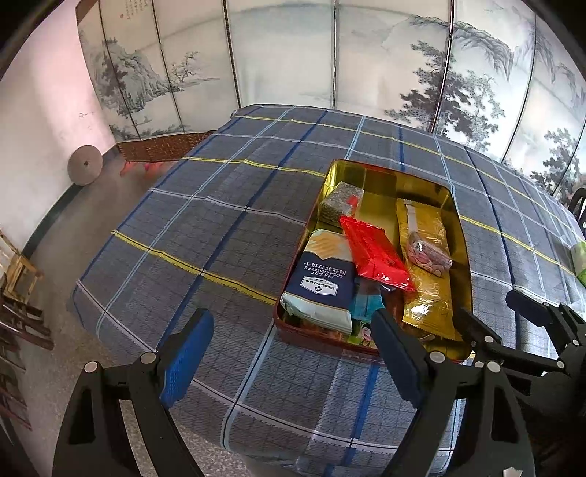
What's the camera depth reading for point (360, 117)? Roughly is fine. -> Roughly 20 inches.
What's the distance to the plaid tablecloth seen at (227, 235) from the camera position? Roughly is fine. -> Roughly 11 inches.
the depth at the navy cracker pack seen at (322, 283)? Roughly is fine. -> Roughly 7 inches.
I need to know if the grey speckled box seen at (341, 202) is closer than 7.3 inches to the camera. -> No.
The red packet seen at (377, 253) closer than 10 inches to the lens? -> Yes.
